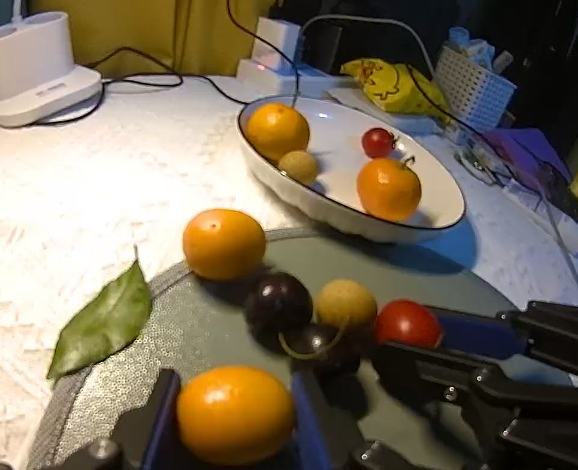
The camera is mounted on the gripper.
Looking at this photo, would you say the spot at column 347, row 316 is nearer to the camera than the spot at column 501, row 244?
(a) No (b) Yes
(b)

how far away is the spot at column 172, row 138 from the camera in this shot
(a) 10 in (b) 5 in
(a)

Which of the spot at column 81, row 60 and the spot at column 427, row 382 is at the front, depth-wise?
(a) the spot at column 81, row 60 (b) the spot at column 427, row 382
(b)

